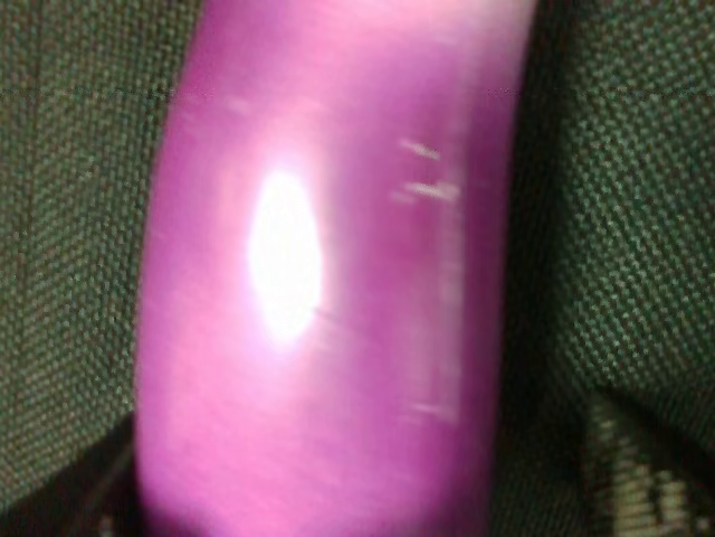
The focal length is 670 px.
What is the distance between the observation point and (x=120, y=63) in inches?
4.27

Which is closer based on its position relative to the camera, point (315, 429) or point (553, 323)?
point (315, 429)

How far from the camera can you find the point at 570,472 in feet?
0.397

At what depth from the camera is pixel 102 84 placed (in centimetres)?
10.9

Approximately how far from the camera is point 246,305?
0.072 m

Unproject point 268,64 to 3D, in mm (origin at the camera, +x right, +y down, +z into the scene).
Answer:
(-9, -22, 71)

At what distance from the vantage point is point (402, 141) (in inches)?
2.73

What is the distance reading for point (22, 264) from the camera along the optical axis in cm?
11.9

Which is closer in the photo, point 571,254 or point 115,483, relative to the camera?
point 115,483

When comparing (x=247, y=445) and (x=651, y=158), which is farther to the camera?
(x=651, y=158)

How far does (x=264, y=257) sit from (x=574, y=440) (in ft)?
0.245

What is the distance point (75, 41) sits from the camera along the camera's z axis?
0.355ft

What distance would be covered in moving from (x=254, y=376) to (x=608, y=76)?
0.235 feet

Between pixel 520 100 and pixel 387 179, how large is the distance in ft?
0.150

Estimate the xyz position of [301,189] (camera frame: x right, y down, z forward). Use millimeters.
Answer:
(-6, -9, 69)

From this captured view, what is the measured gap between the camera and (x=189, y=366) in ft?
0.248

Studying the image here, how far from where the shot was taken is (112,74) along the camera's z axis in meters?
0.109

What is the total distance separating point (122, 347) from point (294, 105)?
0.231 ft

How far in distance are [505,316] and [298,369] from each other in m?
0.054

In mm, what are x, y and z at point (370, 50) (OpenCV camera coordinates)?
(2, -23, 69)
